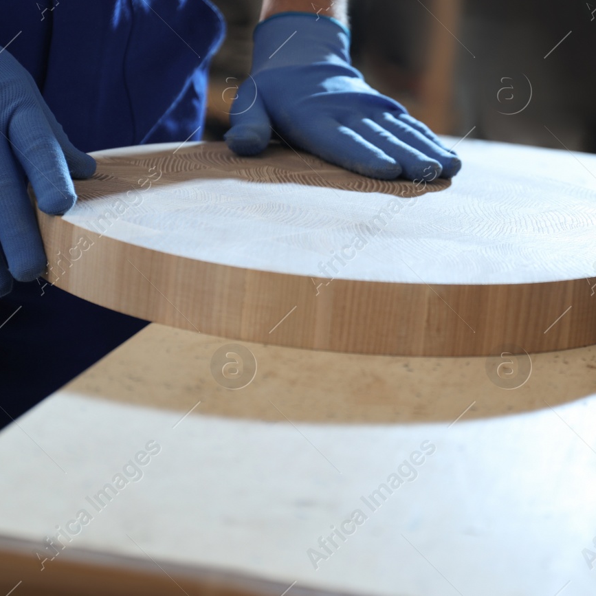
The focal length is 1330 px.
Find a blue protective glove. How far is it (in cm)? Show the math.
Location: (327, 106)
Edges: (253, 60), (451, 176)
Apparent span = √((451 − 253)² + (176 − 60)²) = 229 px
True span ≈ 16.0 cm
Distance from the camera = focal length × true span ÷ apparent span = 1330 × 16.0 ÷ 229 = 92.9 cm
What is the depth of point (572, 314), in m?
0.660
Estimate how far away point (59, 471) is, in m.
0.521
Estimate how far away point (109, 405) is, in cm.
57.0
